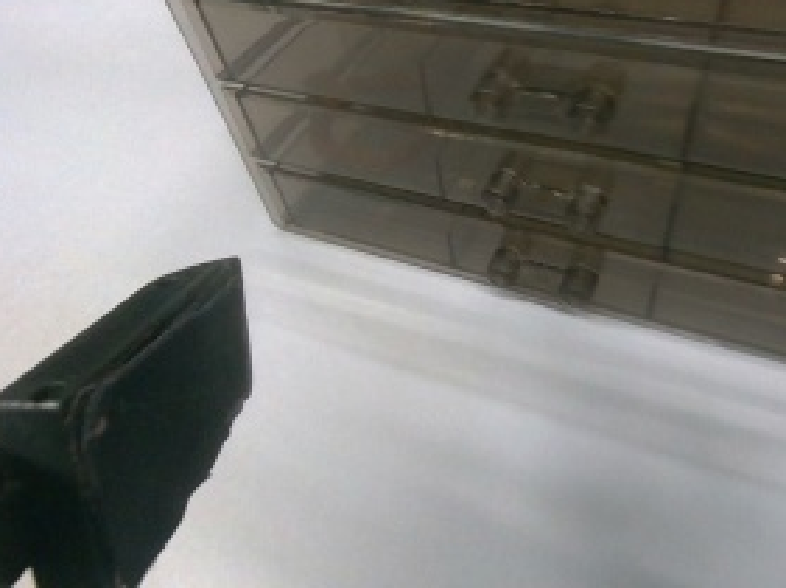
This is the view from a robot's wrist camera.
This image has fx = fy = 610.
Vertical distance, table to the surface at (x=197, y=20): 9 centimetres
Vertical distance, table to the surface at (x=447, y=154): 6 centimetres
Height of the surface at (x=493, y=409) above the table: 0 centimetres
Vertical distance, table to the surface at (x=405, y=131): 6 centimetres
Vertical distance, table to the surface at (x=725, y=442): 0 centimetres
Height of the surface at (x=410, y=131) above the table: 6 centimetres
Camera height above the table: 18 centimetres
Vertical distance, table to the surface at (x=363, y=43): 9 centimetres
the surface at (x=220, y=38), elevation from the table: 9 centimetres
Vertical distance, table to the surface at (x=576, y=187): 6 centimetres
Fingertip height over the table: 9 centimetres
